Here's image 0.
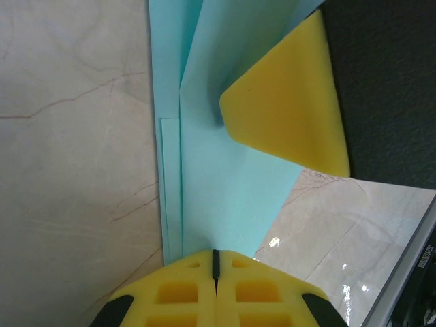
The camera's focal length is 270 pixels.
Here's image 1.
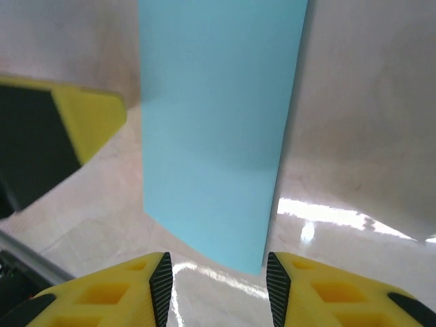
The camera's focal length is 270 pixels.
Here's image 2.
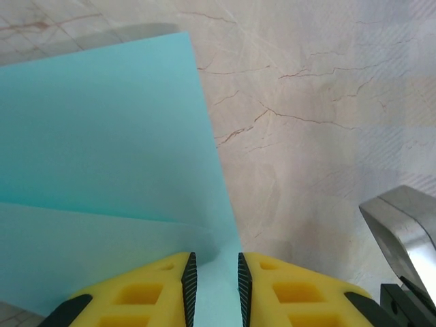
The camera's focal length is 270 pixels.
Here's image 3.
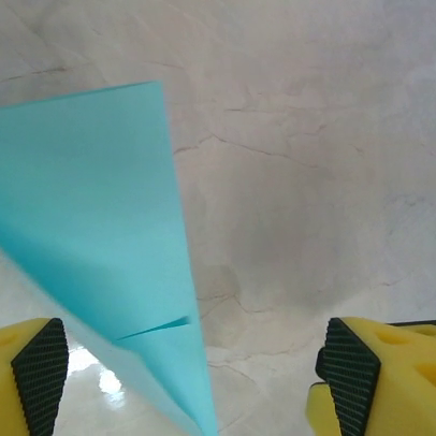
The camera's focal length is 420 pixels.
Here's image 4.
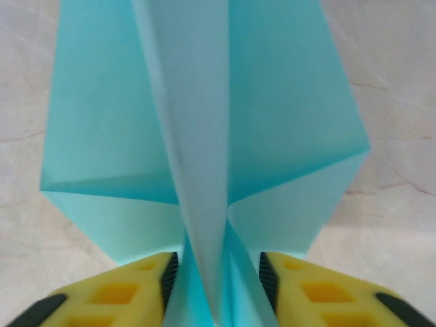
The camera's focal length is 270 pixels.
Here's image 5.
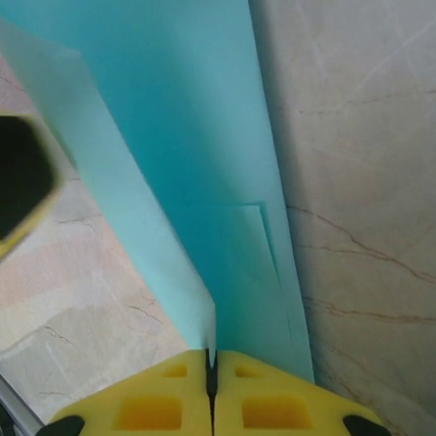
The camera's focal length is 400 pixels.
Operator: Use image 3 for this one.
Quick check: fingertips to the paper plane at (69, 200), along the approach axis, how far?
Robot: 0.077 meters
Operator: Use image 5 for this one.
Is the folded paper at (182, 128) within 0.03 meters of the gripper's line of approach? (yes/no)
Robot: no
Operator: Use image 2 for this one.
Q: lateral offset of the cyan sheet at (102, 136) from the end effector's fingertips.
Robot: 0.030 meters to the left
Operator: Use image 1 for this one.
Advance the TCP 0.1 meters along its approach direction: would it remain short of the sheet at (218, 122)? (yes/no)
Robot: no
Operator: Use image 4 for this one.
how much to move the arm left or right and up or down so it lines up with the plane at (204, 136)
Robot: 0.005 meters to the left and 0.040 meters up
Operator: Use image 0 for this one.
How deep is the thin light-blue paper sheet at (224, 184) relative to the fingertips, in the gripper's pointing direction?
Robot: 0.014 meters
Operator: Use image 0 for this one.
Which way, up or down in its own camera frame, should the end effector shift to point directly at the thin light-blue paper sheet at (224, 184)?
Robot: up
